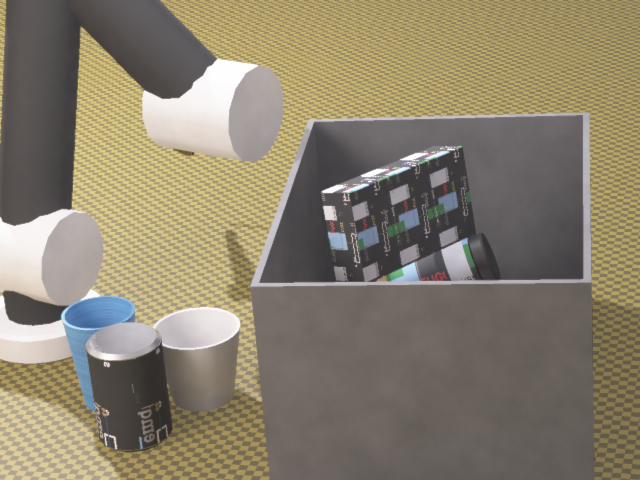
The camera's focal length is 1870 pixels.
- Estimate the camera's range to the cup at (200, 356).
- 187 cm
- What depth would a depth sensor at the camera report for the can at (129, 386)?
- 181 cm
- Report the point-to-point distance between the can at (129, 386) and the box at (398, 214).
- 31 cm
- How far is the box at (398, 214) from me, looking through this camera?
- 181 cm
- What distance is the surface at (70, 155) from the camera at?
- 200 cm
